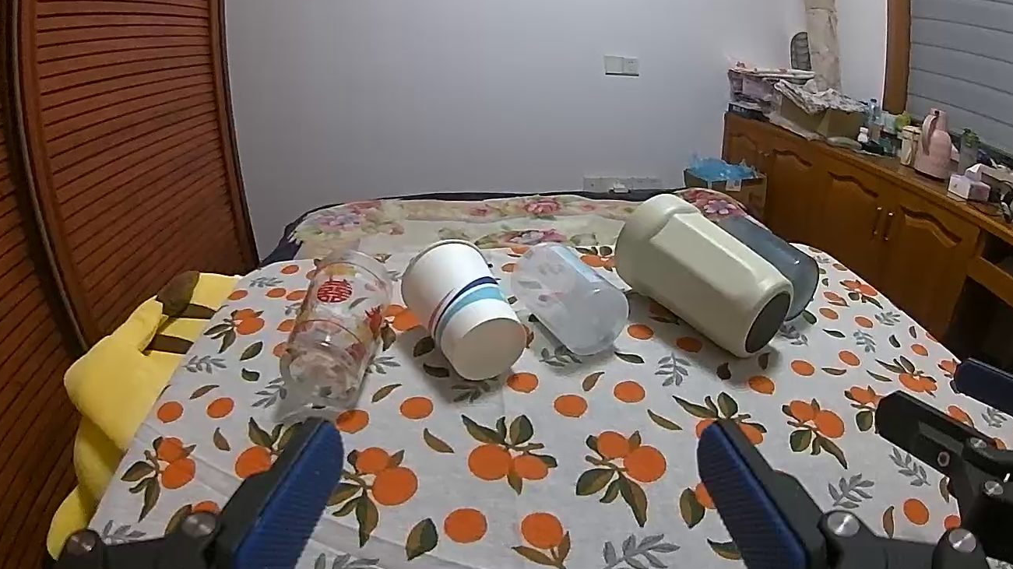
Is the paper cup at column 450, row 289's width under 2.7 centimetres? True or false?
False
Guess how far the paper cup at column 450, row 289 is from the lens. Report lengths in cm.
31.2 centimetres
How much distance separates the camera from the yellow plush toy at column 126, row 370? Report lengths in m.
0.393 metres
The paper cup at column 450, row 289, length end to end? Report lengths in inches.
4.1 inches
